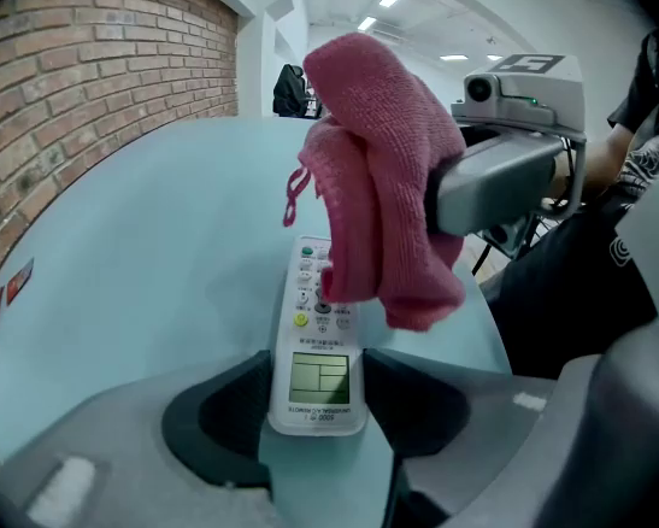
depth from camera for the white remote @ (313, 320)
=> It's about 8.1 centimetres away.
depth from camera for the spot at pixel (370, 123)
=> It's about 6.1 centimetres away.
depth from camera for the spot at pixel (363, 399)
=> It's about 6.5 centimetres away.
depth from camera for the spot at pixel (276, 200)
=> It's about 20.1 centimetres away.
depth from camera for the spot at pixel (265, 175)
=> It's about 23.5 centimetres away.
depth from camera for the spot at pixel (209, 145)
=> It's about 29.7 centimetres away.
